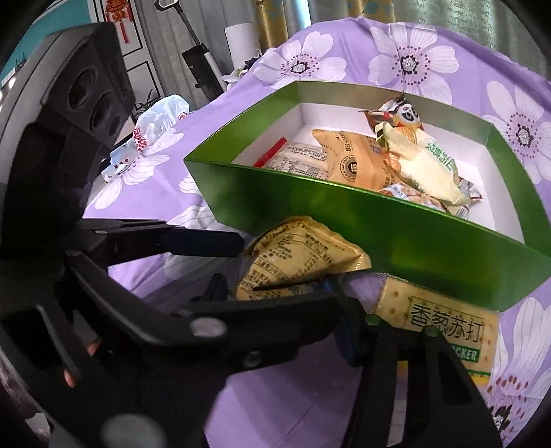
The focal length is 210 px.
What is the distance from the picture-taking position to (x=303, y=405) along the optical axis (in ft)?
0.28

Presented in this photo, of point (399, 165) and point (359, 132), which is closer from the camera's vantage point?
point (399, 165)

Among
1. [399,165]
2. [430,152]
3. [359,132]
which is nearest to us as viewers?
[430,152]

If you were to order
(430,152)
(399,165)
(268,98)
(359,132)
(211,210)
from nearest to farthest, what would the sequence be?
(430,152) → (399,165) → (211,210) → (268,98) → (359,132)

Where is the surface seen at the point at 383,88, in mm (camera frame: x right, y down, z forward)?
(123, -158, 184)

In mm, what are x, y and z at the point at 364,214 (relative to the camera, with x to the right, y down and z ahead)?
(41, -5, 94)

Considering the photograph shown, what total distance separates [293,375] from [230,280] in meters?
0.08

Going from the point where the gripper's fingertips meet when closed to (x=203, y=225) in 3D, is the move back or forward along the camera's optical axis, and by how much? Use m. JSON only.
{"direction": "forward", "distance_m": 0.057}

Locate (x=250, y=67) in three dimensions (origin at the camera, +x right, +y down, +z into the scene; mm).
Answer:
(-83, -507, 537)

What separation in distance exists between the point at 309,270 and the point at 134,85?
2.46 m

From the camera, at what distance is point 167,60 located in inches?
51.81

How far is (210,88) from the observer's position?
106.7 centimetres

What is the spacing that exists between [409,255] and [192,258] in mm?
155

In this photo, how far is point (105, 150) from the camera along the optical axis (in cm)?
8.1

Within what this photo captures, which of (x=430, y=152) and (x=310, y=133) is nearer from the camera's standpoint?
(x=430, y=152)

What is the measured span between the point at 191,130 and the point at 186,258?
0.917 feet

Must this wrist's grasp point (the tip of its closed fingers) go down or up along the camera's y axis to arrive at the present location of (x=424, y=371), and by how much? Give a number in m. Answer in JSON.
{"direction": "down", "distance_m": 0.017}

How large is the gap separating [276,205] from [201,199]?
0.382 ft

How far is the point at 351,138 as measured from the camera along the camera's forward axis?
16.5 cm

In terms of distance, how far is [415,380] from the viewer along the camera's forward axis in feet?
0.17

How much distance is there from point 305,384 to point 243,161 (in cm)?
18.8

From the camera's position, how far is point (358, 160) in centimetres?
15.0

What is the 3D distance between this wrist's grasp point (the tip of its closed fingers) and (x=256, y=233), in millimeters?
50

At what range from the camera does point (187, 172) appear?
0.807 ft

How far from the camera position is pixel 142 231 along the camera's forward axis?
0.10m

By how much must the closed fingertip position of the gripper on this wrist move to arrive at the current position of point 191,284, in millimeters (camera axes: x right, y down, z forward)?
(-66, 9, 19)

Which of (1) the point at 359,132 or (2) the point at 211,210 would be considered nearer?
(2) the point at 211,210
